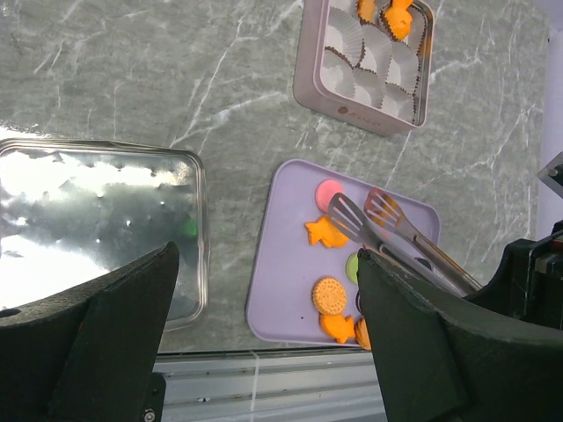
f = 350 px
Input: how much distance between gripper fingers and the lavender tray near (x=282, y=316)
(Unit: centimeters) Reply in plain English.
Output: 29.2cm away.
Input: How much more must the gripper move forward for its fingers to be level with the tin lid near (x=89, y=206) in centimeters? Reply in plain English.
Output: About 12.7cm, forward only.
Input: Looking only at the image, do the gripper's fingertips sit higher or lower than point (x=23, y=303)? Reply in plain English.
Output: The gripper's fingertips are higher in the image.
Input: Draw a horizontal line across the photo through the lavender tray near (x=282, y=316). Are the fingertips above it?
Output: Yes.
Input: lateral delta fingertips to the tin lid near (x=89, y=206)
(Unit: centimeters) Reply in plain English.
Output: For the tin lid near (x=89, y=206): 17.7cm left.
